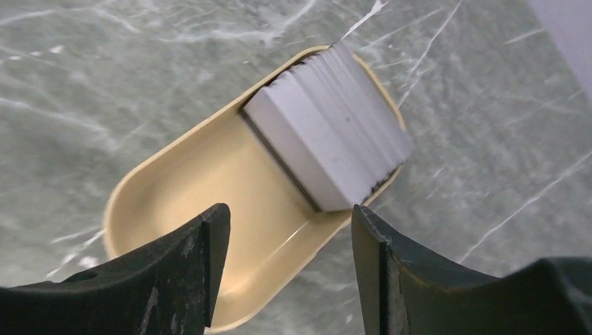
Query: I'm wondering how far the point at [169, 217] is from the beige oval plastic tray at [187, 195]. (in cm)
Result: 1.8 centimetres
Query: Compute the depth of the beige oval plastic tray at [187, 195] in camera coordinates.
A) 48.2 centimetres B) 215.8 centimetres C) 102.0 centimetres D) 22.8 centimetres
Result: D
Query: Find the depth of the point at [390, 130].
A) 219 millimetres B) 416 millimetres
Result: A
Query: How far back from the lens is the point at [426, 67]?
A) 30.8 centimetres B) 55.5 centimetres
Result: A
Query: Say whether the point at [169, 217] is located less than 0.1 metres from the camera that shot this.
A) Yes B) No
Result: B
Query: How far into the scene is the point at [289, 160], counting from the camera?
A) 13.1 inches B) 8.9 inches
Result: B
